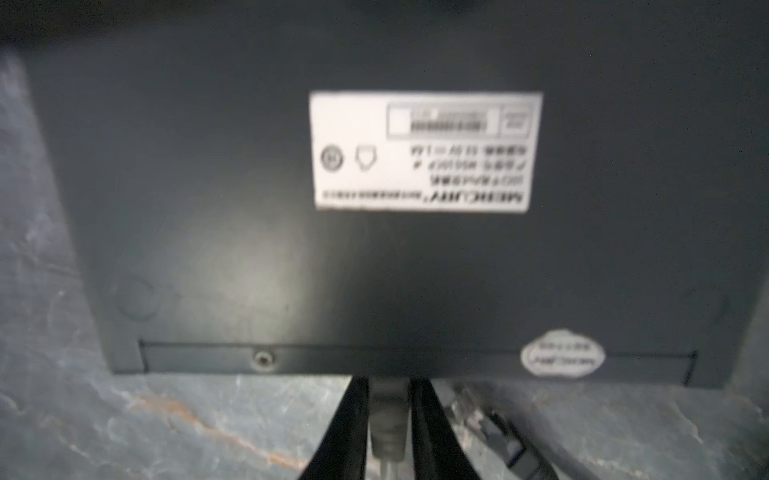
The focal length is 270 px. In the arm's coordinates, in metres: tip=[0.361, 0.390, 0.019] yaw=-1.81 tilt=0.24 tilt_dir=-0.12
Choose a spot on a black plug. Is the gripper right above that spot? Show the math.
Black plug: at (499, 432)
Spot straight below the gripper: (385, 385)
Offset right in the image ≈ 0.040 m
Offset up in the image ≈ -0.017 m
Image right, in the arm's axes = (cos(yaw), sin(yaw)) = (cos(-1.81), sin(-1.81)) = (-0.237, -0.972)
Image up, in the arm's axes = (-sin(yaw), cos(yaw)) = (0.972, -0.237)
Move = offset right × image right + offset up × image up = 0.040 × (-0.237, -0.972) + (-0.017) × (0.972, -0.237) = (-0.026, -0.035) m
Goal = tip + move = (0.361, 0.390) + (-0.026, -0.035) = (0.335, 0.355) m
Distance to move = √((-0.026)² + (-0.035)²) = 0.044 m
Lined up (within 0.02 m)? 0.044 ≥ 0.02, so no
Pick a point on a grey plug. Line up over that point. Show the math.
Grey plug: at (389, 424)
Spot straight below the gripper: (385, 385)
Offset right in the image ≈ 0.002 m
Offset up in the image ≈ -0.004 m
Image right, in the arm's axes = (cos(yaw), sin(yaw)) = (cos(-1.81), sin(-1.81)) = (-0.237, -0.972)
Image up, in the arm's axes = (-sin(yaw), cos(yaw)) = (0.972, -0.237)
Move = offset right × image right + offset up × image up = 0.002 × (-0.237, -0.972) + (-0.004) × (0.972, -0.237) = (-0.004, -0.001) m
Goal = tip + move = (0.361, 0.390) + (-0.004, -0.001) = (0.357, 0.389) m
Distance to move = √((-0.004)² + (-0.001)²) = 0.004 m
Lined up before moving (within 0.02 m)? 0.004 < 0.02, so yes
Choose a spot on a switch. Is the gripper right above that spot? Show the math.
Switch: at (249, 208)
Spot straight below the gripper: (385, 385)
Offset right in the image ≈ -0.029 m
Offset up in the image ≈ 0.062 m
Image right, in the arm's axes = (cos(yaw), sin(yaw)) = (cos(-1.81), sin(-1.81)) = (-0.237, -0.972)
Image up, in the arm's axes = (-sin(yaw), cos(yaw)) = (0.972, -0.237)
Move = offset right × image right + offset up × image up = -0.029 × (-0.237, -0.972) + 0.062 × (0.972, -0.237) = (0.067, 0.013) m
Goal = tip + move = (0.361, 0.390) + (0.067, 0.013) = (0.428, 0.403) m
Distance to move = √(0.067² + 0.013²) = 0.068 m
Lined up (within 0.02 m)? 0.068 ≥ 0.02, so no
